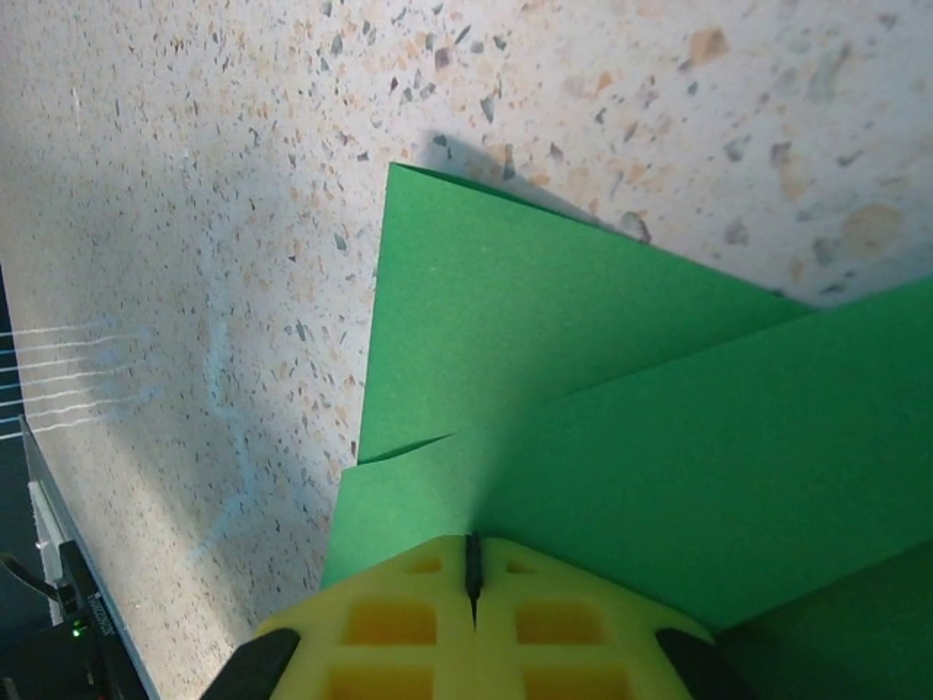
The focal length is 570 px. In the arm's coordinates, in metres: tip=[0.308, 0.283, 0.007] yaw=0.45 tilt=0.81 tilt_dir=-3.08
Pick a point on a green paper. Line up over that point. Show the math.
Green paper: at (734, 477)
Going straight down, the gripper lands at: (489, 560)
Error right in the picture ≈ 0.039 m
Error up in the picture ≈ 0.026 m
Picture right, in the arm's axes = (cos(yaw), sin(yaw)) = (cos(0.45), sin(0.45)) = (0.900, 0.435)
Picture up, in the arm's axes = (-sin(yaw), cos(yaw)) = (-0.435, 0.900)
Move = error right * picture right + error up * picture up = 0.039 * (0.900, 0.435) + 0.026 * (-0.435, 0.900) = (0.024, 0.040) m
Target = tip + move = (0.308, 0.283) + (0.024, 0.040) = (0.332, 0.323) m
Distance to move = sqrt(0.024^2 + 0.040^2) = 0.047 m
Lined up to begin with (within 0.02 m)? 0.047 >= 0.02, so no
